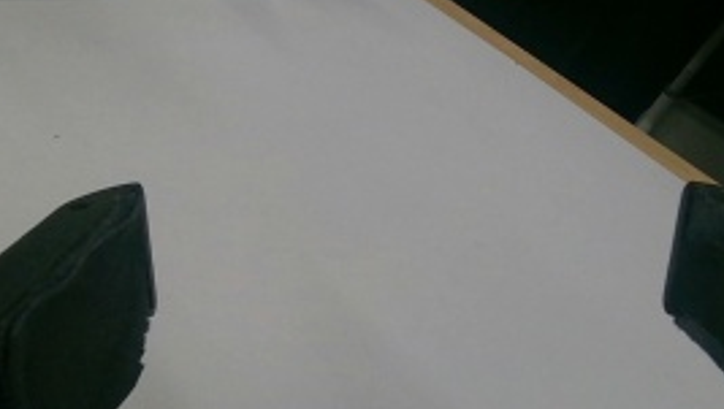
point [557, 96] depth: 44.5 cm
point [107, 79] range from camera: 26.1 cm
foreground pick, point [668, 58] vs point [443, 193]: point [443, 193]
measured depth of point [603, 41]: 168.8 cm
